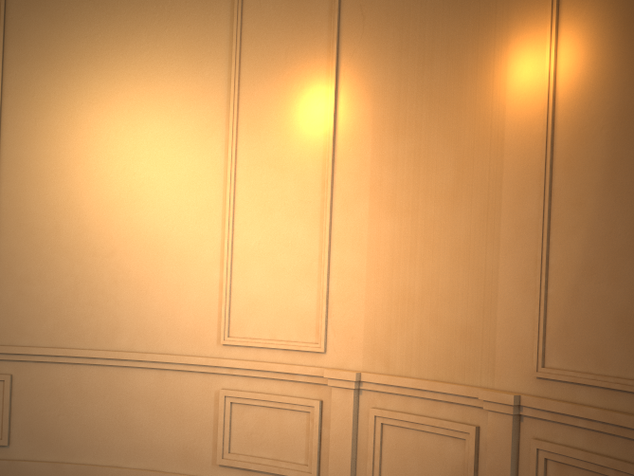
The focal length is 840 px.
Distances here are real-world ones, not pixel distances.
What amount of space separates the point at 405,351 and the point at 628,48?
5.82 ft

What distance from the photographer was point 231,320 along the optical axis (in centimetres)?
493

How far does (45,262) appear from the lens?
17.2ft

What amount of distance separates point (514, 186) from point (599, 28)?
74 centimetres

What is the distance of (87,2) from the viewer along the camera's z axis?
5350mm

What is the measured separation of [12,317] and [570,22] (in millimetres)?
3670

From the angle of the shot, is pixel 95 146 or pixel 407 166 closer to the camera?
pixel 407 166

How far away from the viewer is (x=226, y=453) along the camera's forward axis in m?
4.86

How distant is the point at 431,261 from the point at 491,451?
98cm

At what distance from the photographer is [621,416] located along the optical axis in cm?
312

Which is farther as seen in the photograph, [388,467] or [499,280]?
[388,467]

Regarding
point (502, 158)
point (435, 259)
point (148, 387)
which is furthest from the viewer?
point (148, 387)

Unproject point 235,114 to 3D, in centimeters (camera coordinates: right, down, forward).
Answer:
(-48, -73, 501)

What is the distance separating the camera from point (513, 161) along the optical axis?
3.83 m

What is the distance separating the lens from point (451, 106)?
13.7ft

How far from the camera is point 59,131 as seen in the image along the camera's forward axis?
531cm

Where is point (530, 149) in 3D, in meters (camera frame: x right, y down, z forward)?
(0.94, -0.39, 3.76)

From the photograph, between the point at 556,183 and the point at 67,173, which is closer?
the point at 556,183

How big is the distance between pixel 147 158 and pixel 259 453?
192 cm

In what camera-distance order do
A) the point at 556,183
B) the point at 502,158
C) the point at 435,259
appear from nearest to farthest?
1. the point at 556,183
2. the point at 502,158
3. the point at 435,259

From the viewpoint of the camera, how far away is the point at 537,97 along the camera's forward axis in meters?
3.74

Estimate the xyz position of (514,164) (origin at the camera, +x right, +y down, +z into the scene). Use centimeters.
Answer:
(89, -33, 382)

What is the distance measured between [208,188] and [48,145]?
3.60ft
